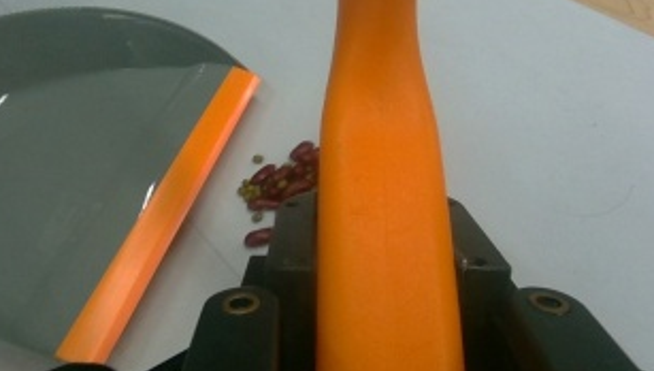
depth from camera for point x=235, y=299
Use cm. 7.3 centimetres
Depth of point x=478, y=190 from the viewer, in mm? 234 millimetres
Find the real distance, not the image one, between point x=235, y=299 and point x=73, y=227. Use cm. 18.8 centimetres
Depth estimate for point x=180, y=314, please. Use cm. 19.7 centimetres
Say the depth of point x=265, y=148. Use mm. 253 millimetres
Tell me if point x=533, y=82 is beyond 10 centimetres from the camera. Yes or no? yes
